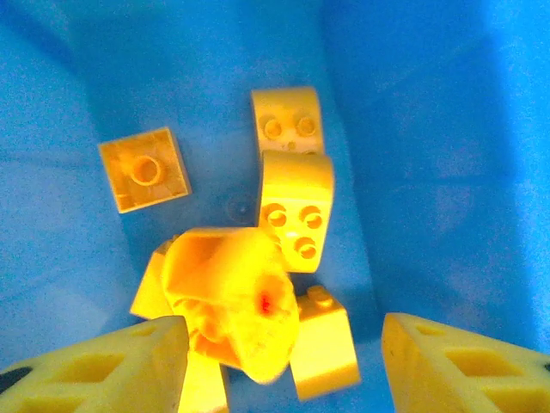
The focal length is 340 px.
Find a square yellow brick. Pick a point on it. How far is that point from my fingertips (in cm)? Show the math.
Where the fingertips would meet: at (283, 333), depth ≈ 9.3 cm
Square yellow brick: at (143, 163), depth ≈ 15.1 cm
Forward = object depth - fingertip depth = 15.1 - 9.3 = 5.8 cm
Right of the fingertips ≈ -6.2 cm
Down from the fingertips ≈ -5.4 cm
Distance = sqrt(forward^2 + right^2 + down^2) = sqrt(5.8^2 + (-6.2)^2 + (-5.4)^2) = 10.1 cm
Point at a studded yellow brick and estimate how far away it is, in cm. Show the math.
Location: (287, 114)
Opposite edges: (255, 124), (320, 119)
Span in the image = sqrt((320 - 255)^2 + (124 - 119)^2) = 65 px
Actual span ≈ 3.1 cm
Distance from the camera = focal length * actual span / span in the image = 340 * 3.1 / 65 = 16.2 cm
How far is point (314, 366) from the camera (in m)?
0.157
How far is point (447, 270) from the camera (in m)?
0.127
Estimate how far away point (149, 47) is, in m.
0.167
